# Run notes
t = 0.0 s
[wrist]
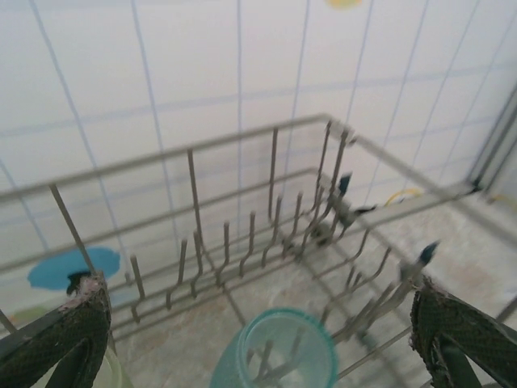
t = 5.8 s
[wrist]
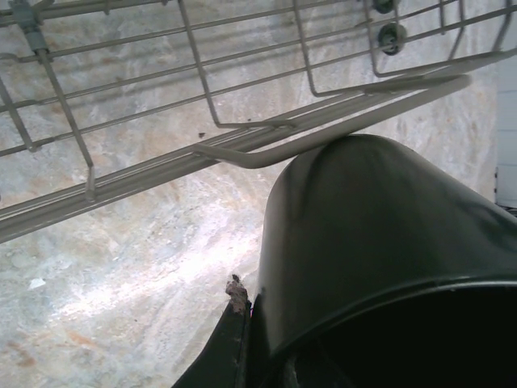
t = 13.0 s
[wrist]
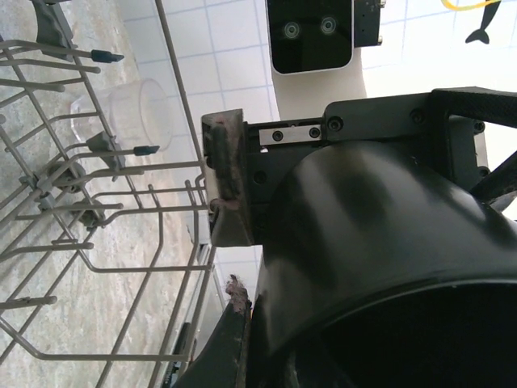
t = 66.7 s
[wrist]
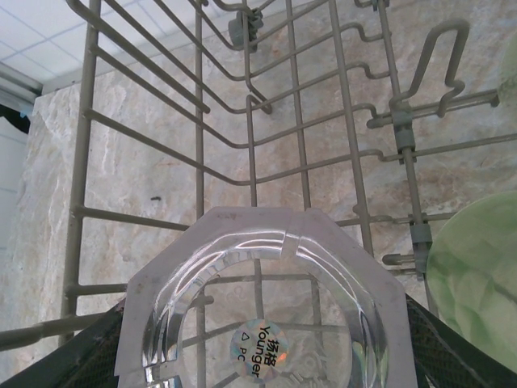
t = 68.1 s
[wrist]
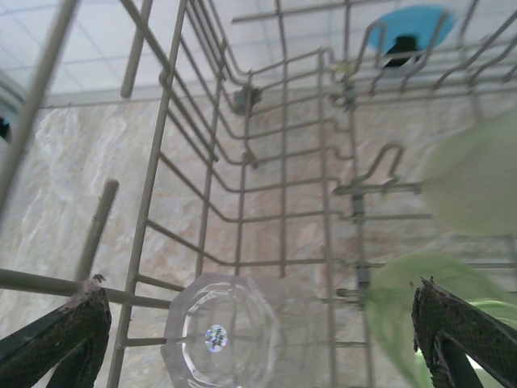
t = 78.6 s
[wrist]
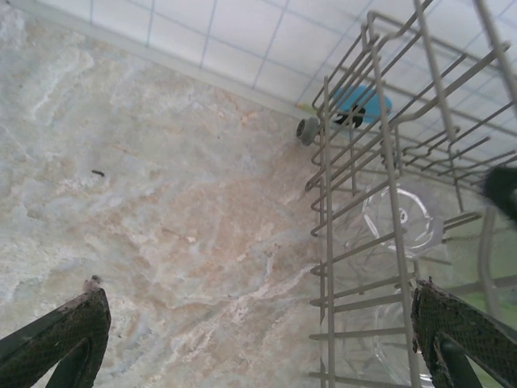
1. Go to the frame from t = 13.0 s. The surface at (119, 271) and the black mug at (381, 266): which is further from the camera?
surface at (119, 271)
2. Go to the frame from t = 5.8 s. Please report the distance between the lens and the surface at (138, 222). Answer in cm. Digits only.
29.7
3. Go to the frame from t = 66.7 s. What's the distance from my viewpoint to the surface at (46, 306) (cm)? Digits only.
34.8
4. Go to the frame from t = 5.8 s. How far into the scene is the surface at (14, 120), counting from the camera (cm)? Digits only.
23.9
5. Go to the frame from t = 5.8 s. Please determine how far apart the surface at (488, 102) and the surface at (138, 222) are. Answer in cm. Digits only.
56.5
